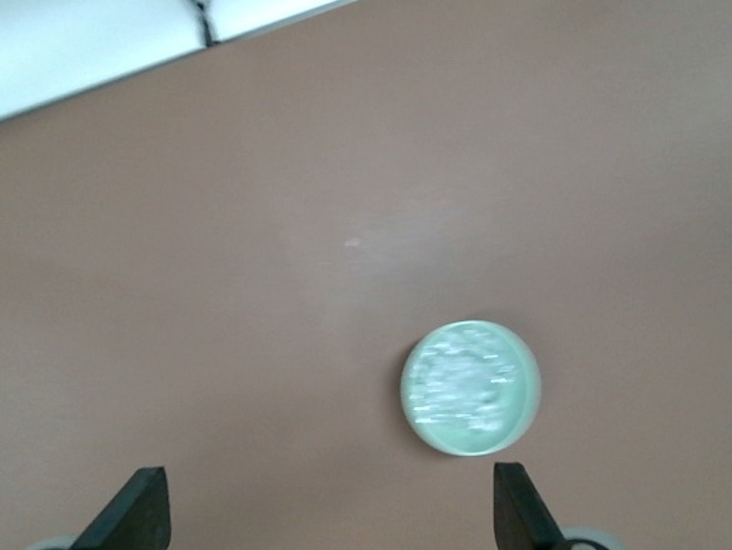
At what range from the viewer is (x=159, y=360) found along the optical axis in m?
0.577

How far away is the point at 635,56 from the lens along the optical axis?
66.6 cm

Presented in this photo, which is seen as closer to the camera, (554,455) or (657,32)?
(554,455)

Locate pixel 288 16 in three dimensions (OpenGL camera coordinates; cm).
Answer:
(-8.7, 29.3, -62.4)

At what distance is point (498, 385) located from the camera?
58.5 centimetres

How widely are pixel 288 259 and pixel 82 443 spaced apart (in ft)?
0.927

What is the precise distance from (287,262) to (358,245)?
80 mm

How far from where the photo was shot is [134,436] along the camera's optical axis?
0.568 meters

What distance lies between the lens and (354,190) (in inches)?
24.17

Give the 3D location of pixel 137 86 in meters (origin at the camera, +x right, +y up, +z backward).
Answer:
(-0.248, 0.205, -0.598)

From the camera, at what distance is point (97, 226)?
0.581 m

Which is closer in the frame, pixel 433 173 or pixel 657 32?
pixel 433 173

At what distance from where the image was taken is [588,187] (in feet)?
2.112

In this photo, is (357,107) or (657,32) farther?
(657,32)

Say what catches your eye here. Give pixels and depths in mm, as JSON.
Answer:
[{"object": "bowl", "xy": [468, 386], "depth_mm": 582}]

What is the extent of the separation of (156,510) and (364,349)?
463 millimetres

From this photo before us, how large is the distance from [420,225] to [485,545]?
0.356m

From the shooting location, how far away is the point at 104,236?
1.908 feet
